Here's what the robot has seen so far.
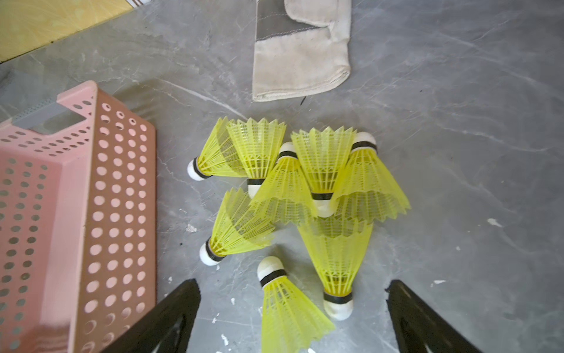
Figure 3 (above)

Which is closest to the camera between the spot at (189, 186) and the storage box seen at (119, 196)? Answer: The storage box seen at (119, 196).
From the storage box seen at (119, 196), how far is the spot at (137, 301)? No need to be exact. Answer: ~11 cm.
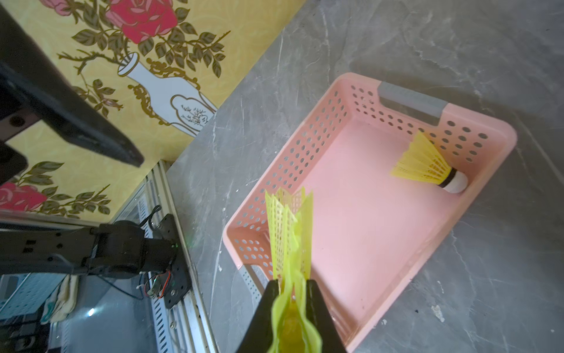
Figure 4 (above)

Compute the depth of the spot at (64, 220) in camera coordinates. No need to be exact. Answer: ~57 cm.
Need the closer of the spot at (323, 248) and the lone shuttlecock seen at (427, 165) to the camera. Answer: The lone shuttlecock seen at (427, 165).
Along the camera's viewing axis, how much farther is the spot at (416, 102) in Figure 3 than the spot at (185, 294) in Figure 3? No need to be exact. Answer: ~13 cm.
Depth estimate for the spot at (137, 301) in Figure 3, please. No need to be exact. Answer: ~21 cm.
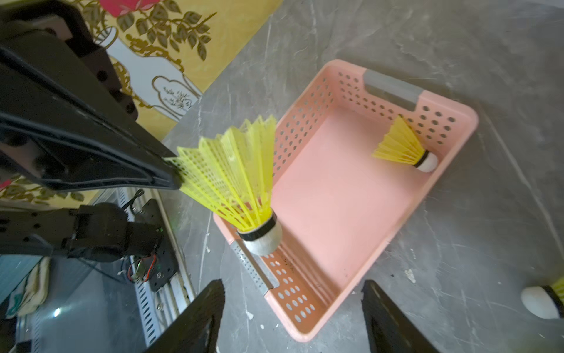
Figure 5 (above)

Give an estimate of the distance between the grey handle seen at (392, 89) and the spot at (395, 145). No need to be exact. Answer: ~7 cm.
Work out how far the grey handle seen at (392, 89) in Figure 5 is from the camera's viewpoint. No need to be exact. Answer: ~26 cm.
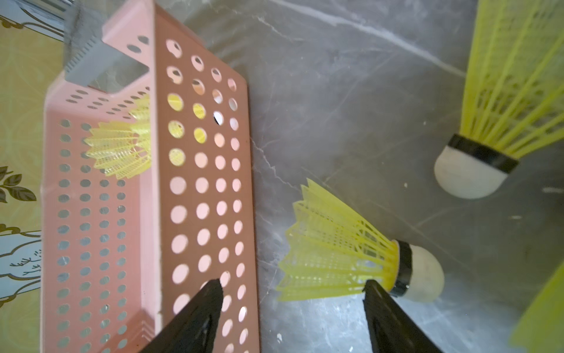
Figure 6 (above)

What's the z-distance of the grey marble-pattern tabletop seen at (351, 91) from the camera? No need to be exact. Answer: ~13 cm.
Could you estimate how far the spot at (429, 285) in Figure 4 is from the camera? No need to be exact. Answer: ~23 cm.
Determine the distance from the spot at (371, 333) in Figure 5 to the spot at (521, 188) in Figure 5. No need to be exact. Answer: ~30 cm.
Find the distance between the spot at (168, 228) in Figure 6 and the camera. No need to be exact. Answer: ~10 cm.
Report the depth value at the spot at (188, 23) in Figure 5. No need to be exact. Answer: ~49 cm.
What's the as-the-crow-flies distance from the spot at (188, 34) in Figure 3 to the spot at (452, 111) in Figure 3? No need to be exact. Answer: ~39 cm.
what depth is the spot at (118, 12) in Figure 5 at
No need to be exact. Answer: ~42 cm.
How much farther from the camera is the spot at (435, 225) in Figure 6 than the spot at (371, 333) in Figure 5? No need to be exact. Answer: 3 cm.
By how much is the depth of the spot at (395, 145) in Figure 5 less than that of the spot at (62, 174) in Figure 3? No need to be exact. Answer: 5 cm.
